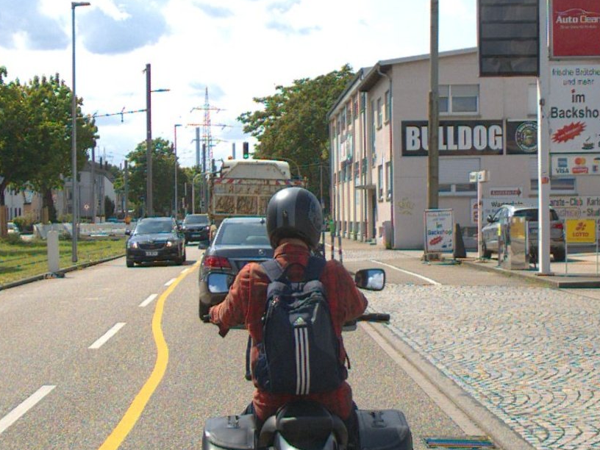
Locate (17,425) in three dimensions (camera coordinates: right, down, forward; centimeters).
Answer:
(-210, 142, 880)

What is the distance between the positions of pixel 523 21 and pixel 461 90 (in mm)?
24337

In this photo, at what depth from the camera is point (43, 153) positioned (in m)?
74.1

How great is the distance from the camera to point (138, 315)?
1821cm

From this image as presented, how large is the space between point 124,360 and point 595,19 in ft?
53.5

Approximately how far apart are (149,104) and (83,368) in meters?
58.7

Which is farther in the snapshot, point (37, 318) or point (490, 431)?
point (37, 318)

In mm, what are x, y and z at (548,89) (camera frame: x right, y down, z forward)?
(5357, -2798, 25702)

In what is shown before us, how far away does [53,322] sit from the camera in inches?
682

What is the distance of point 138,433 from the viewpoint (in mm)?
8505

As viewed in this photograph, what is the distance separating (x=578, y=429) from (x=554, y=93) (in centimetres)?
1810

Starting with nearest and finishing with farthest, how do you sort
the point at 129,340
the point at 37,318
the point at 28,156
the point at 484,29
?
the point at 129,340
the point at 37,318
the point at 484,29
the point at 28,156

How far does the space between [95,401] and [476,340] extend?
5857mm

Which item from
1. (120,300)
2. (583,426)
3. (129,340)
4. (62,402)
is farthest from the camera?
(120,300)

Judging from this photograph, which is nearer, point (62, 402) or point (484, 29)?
point (62, 402)

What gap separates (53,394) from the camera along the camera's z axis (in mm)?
10315

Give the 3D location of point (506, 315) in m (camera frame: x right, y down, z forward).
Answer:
(3.01, 1.26, 17.40)

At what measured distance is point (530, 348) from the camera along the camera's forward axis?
1332cm

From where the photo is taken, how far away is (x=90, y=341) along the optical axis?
47.5ft

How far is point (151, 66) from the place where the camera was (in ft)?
228

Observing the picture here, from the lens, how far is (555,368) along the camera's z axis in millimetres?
11613

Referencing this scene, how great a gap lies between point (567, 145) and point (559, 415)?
17.4m

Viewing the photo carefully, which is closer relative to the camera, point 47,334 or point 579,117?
point 47,334
